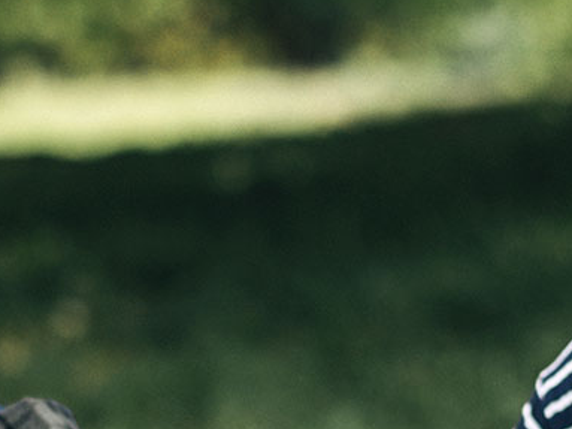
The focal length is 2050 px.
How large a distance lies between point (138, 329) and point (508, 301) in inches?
65.7

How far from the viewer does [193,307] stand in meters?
9.44

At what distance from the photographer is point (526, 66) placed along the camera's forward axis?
56.7 meters

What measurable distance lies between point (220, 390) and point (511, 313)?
5.69ft

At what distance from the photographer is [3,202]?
12.8 m

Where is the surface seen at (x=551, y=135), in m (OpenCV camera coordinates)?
(2.05, -0.61, 15.72)

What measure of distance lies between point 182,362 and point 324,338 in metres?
0.74

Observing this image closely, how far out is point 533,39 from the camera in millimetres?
61206

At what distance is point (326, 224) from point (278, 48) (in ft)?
141

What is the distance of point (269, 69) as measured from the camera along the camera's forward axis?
54856 mm

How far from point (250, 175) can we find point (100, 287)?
12.9 feet

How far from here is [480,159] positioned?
14191 mm

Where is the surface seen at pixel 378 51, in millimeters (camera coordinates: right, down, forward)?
(2627, -4604, 57877)

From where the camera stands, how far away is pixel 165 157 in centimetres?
1556

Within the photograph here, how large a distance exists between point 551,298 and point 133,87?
39.4 meters

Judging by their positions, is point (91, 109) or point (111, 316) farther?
point (91, 109)

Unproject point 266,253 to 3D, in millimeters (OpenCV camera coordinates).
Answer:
(-98, 200, 10525)

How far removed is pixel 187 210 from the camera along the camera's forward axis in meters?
12.0

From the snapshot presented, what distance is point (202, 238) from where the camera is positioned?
11047 mm
